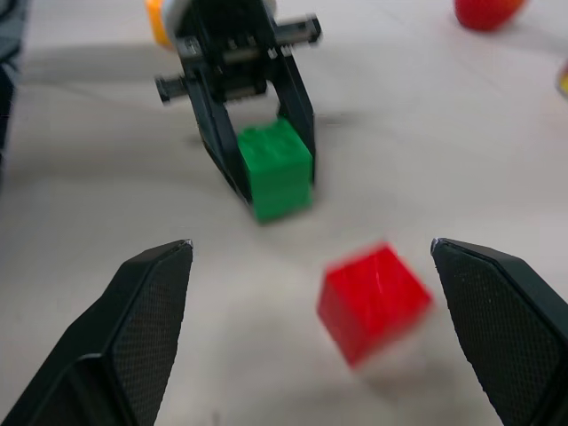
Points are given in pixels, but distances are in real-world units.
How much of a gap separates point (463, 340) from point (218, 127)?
13.5 centimetres

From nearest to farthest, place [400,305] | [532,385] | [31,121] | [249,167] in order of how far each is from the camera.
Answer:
[532,385] < [400,305] < [249,167] < [31,121]

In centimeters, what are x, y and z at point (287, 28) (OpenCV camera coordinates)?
(0.4, -9.7, 18.6)

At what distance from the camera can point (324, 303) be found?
141mm

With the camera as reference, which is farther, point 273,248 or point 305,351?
point 273,248

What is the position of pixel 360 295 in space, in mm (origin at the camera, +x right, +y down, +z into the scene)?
(28, 29, 122)

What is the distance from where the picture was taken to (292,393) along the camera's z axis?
12.9cm

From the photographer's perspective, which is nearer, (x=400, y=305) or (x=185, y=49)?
(x=400, y=305)

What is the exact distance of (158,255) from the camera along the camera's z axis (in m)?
0.080

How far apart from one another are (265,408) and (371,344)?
4.3 centimetres

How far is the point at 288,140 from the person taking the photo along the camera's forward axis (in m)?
0.166

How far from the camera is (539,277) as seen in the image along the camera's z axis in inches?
2.82

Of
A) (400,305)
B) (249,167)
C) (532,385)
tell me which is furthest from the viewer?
(249,167)

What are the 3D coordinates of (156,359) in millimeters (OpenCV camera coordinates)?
(-25, 30, 72)

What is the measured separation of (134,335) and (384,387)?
10.7 cm

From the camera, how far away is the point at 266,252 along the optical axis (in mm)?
178

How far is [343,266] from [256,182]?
5.6 centimetres

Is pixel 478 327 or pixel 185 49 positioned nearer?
pixel 478 327

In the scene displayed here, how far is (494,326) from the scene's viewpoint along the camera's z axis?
0.240 ft

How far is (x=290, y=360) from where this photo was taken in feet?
0.456

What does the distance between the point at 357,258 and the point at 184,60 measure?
12.4 centimetres

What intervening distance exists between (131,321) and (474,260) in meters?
0.074

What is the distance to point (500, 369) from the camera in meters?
0.071
